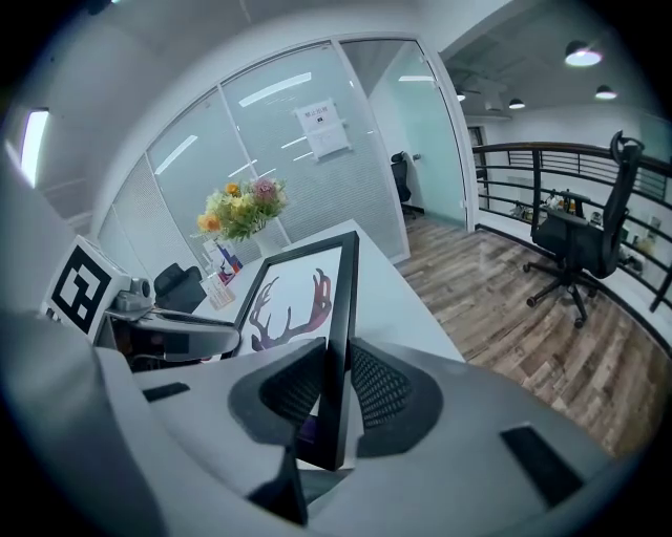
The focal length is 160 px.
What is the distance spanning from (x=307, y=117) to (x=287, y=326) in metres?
1.631

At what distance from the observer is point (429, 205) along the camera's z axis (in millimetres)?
2262

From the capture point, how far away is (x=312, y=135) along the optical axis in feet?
3.777

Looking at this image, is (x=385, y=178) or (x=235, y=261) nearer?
(x=235, y=261)

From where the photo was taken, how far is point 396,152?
7.955ft

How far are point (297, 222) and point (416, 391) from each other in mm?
1562

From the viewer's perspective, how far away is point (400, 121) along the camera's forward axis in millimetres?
1889

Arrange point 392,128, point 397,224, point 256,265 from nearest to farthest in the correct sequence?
point 256,265
point 397,224
point 392,128

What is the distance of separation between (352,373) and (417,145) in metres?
2.792

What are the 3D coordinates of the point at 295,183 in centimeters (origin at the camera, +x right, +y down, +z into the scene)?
(-38.3, -73.1, 132.5)

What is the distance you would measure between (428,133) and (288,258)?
2467 mm

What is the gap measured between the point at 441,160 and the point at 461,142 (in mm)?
424

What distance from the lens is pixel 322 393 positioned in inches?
3.73

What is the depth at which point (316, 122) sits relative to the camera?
3.603ft

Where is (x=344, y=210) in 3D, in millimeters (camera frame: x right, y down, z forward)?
(69, -510, 1474)

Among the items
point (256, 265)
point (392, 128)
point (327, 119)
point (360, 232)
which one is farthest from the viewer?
point (392, 128)

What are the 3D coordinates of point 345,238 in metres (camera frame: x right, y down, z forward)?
(0.009, -0.026, 0.164)

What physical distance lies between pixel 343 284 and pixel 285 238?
1492 mm

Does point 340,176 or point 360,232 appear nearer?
point 360,232

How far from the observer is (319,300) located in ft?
0.462

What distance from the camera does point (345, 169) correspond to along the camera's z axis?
1.311 meters

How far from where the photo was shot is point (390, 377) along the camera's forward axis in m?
0.065

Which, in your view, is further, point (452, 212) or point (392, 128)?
point (392, 128)
